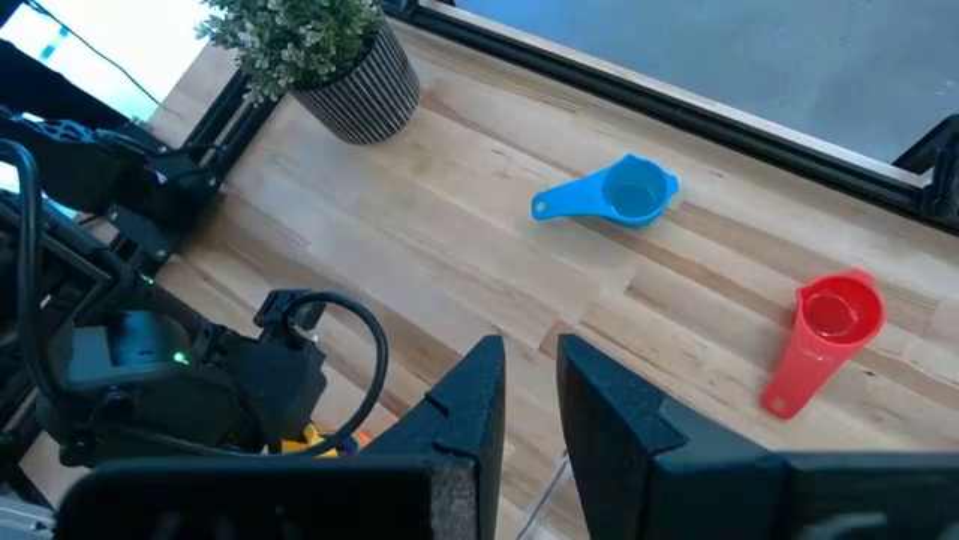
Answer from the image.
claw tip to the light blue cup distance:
15.9 inches
